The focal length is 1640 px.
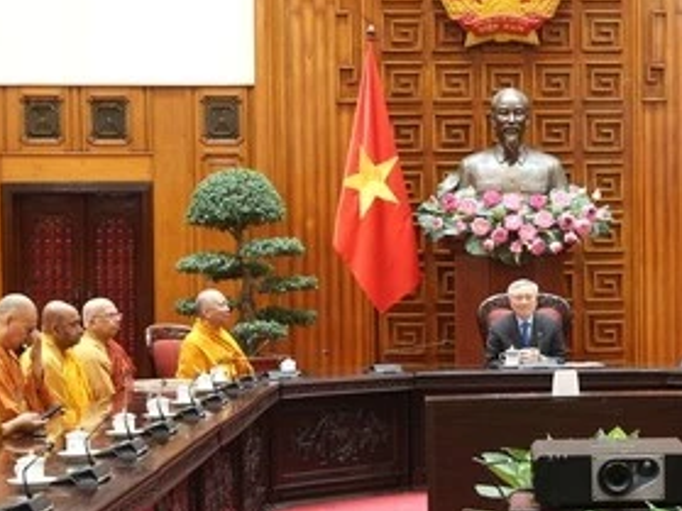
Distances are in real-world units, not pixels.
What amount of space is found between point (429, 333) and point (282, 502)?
111 inches

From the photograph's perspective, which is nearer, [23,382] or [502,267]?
[23,382]

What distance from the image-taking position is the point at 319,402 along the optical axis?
8.87m

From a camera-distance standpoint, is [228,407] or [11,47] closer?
[228,407]

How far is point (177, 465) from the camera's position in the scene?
544 centimetres

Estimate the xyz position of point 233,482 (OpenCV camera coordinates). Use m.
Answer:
(-0.49, 1.03, 7.50)

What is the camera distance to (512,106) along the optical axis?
10.3m

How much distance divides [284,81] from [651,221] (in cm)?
271

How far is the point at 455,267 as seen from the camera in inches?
400

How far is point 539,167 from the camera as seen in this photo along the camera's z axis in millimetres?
10417

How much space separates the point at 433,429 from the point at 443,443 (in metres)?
0.08

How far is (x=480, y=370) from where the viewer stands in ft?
29.0

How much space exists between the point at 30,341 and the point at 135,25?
14.8 feet

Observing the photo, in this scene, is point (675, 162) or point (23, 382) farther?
point (675, 162)

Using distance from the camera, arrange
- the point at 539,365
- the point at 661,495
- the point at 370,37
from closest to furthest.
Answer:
1. the point at 661,495
2. the point at 539,365
3. the point at 370,37

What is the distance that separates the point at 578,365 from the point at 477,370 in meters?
0.77

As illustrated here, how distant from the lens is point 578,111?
37.1ft

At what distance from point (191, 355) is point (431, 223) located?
6.44ft

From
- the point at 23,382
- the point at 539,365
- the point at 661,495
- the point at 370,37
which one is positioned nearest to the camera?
the point at 661,495

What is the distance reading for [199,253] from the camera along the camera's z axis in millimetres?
10947

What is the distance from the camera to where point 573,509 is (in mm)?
4081

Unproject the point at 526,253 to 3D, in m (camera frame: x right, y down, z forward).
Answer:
(1.12, -0.02, 9.81)

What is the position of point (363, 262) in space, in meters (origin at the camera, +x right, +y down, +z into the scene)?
(0.14, 0.05, 10.63)
